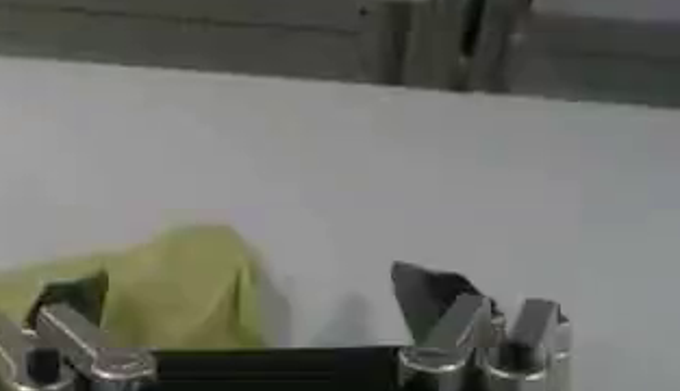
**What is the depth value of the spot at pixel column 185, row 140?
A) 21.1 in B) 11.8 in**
B

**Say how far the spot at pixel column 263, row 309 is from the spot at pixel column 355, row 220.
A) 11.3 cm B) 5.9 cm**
B

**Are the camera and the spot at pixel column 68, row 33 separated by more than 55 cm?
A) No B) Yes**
B

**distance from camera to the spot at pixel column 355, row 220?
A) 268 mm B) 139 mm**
A

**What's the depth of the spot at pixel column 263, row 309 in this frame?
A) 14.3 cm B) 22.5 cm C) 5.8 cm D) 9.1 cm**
B

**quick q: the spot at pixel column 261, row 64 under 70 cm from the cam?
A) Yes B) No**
B

